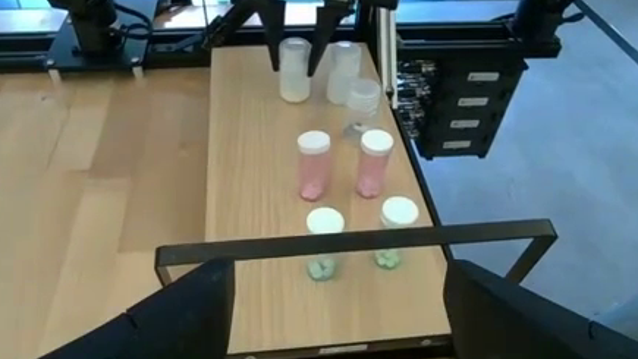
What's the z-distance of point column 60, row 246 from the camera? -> About 0.436 meters from the camera.
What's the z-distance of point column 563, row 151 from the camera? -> About 1.888 meters from the camera.
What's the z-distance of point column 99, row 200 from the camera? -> About 0.480 meters from the camera.
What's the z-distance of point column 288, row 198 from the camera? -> About 0.436 meters from the camera.
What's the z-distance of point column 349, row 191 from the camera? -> About 0.446 meters from the camera.
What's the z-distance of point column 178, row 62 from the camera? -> About 0.654 meters from the camera.
